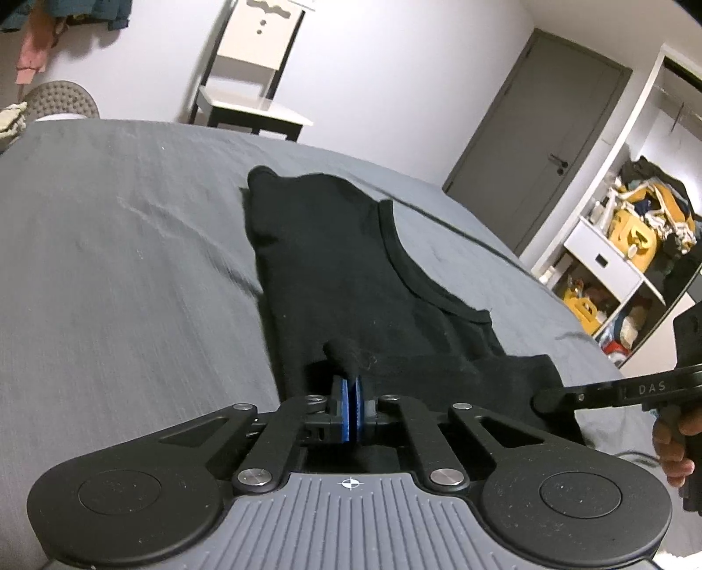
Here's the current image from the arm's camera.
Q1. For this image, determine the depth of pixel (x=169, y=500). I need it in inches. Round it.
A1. 2 inches.

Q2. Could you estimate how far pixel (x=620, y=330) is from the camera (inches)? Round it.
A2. 54 inches.

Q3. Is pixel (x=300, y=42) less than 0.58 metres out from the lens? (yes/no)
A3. No.

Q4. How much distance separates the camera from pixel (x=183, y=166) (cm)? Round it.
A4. 29 centimetres.

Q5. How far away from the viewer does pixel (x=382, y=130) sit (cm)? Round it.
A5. 181 centimetres.

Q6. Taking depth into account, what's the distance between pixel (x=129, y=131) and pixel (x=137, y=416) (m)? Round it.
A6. 0.38 metres.

